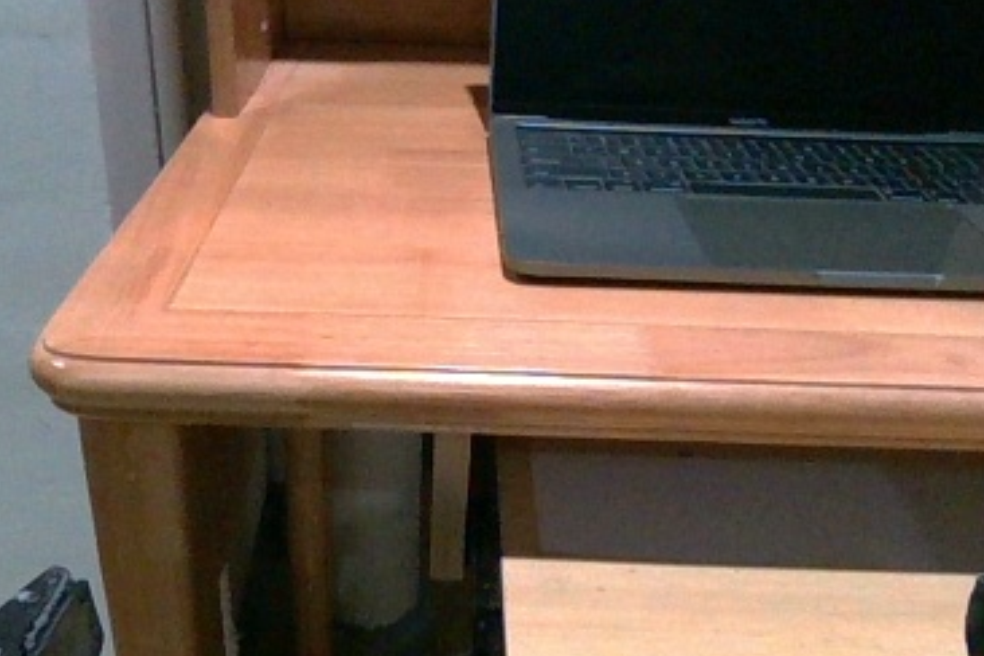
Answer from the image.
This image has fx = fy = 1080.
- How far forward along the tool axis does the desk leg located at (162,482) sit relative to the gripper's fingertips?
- about 260 mm
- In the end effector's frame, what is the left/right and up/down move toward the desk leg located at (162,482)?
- left by 114 mm; down by 166 mm
